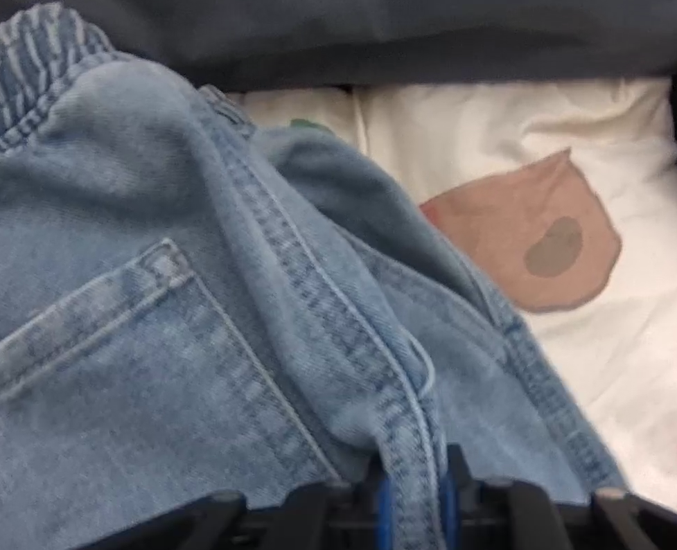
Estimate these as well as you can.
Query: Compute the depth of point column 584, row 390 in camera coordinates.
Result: Depth: 218 mm.
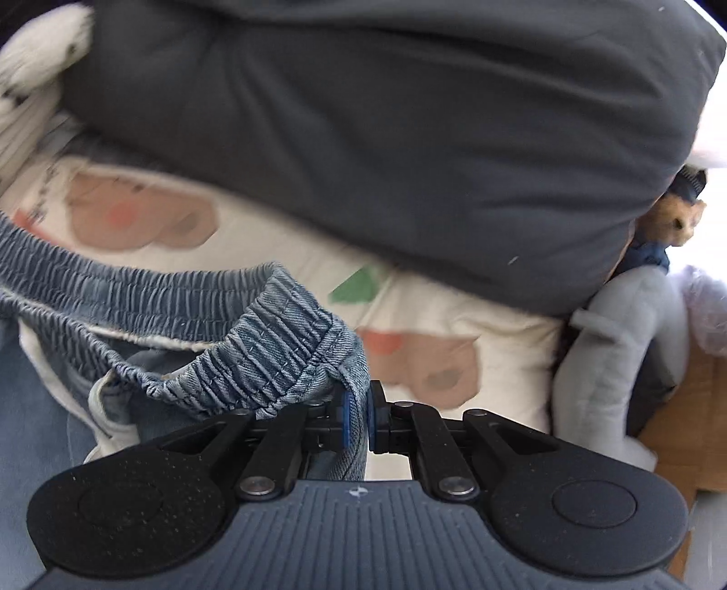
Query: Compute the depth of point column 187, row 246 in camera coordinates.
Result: Depth: 288 mm.
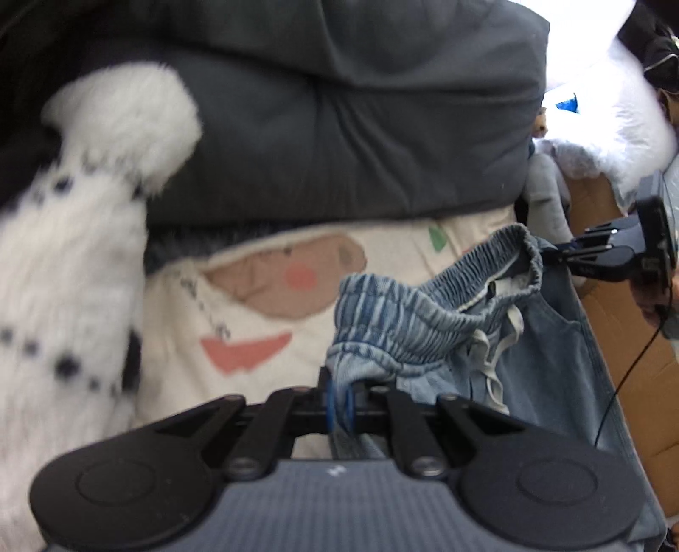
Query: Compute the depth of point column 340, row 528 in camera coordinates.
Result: Depth: 47 mm.
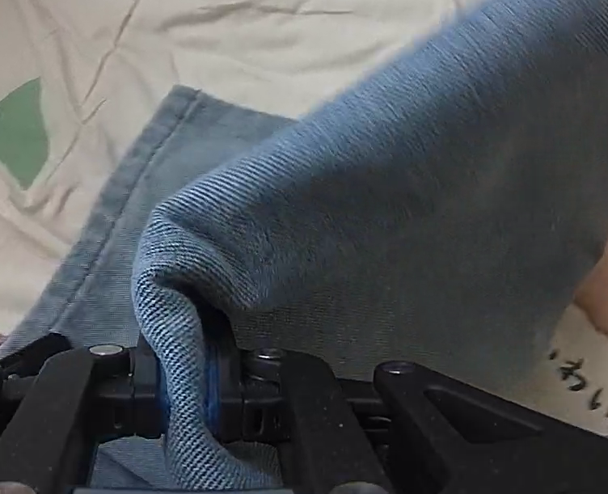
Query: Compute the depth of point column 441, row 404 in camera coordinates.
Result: Depth: 89 mm.
